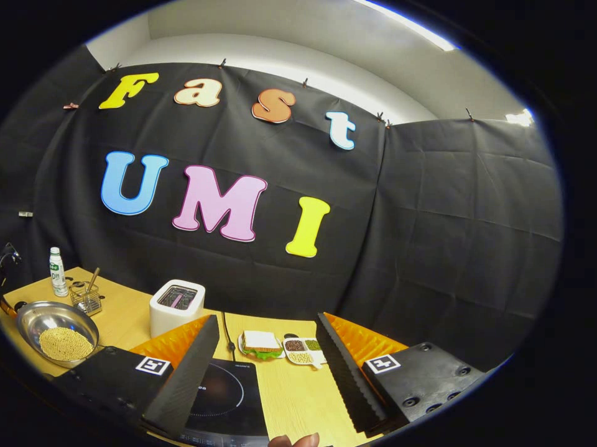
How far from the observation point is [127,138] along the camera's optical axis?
0.618 m

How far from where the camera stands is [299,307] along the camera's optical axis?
987 mm

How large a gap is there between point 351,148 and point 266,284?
0.976 m

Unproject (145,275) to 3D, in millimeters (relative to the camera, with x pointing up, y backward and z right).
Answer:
(-270, -700, -684)

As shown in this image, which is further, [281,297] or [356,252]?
[356,252]

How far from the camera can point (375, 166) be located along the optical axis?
3.877 ft

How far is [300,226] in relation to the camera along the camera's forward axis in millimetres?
973

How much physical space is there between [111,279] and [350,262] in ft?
4.171

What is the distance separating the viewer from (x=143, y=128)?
0.651 meters

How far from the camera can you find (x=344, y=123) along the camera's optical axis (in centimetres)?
109.9

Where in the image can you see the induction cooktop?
(222,398)

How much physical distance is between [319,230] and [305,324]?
510 millimetres

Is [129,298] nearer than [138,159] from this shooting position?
Yes

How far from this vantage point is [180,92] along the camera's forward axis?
27.54 inches

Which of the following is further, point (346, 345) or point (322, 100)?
point (322, 100)

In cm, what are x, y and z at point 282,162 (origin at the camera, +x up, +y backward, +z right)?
(33.1, -93.6, -7.2)

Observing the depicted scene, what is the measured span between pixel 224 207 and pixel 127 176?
1.660 feet

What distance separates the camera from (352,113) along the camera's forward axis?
1141 millimetres
